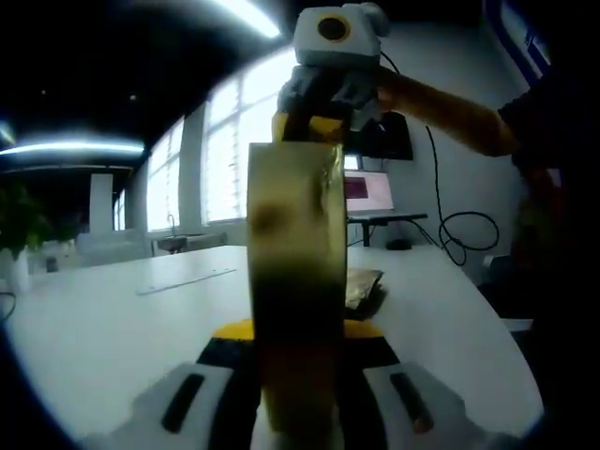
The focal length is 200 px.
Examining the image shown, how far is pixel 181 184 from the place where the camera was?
2919mm

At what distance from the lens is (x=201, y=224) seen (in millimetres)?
2617

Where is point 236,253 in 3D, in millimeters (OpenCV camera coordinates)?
(-291, 108, 841)

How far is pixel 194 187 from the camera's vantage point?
104.87 inches

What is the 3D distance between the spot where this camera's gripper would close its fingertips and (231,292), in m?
0.285

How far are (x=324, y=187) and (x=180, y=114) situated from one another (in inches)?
175.42

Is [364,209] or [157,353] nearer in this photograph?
[157,353]

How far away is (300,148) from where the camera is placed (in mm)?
71

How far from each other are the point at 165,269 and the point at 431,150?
149.7 cm

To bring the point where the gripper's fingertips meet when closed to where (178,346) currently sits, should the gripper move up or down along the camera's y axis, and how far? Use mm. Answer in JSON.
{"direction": "down", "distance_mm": 85}

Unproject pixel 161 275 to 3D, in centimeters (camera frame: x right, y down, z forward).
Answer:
(-42.6, 13.9, 48.0)

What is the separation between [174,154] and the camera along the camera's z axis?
3090 millimetres

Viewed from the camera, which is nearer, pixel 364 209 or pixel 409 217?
pixel 409 217

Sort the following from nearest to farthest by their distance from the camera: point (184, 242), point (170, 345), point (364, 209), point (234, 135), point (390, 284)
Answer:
point (170, 345)
point (390, 284)
point (364, 209)
point (184, 242)
point (234, 135)

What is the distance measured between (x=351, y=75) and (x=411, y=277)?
0.381 metres

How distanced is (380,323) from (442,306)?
10.6cm

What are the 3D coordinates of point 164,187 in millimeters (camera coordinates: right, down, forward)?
(-2887, -878, 3366)

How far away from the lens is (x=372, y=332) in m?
0.087

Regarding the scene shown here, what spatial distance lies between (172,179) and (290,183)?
13.458 feet

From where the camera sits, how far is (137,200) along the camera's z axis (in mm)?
4227

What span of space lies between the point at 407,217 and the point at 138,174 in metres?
6.493

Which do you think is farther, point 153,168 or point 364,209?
point 153,168

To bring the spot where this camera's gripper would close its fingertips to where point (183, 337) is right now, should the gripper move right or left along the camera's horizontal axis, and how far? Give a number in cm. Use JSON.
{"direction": "left", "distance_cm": 14.5}

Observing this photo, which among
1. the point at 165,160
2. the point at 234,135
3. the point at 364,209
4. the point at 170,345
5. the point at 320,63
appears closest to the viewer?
the point at 320,63

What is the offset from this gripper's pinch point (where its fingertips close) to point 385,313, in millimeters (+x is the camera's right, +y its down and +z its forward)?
(116, 65, 115)

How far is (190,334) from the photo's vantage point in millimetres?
198

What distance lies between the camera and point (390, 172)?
1152mm
